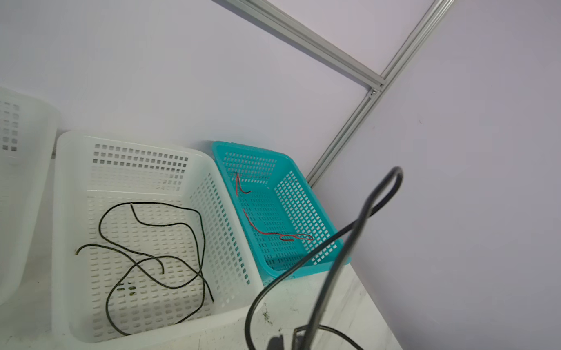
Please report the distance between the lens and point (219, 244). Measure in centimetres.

51.8 centimetres from the camera.

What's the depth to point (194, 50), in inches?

21.6 inches or so.

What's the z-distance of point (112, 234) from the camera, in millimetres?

477 millimetres or so.

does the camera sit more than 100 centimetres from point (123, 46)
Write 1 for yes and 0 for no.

0

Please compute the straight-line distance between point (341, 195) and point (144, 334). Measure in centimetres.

Just about 72.2 centimetres.

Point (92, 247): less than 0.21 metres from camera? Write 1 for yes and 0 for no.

0

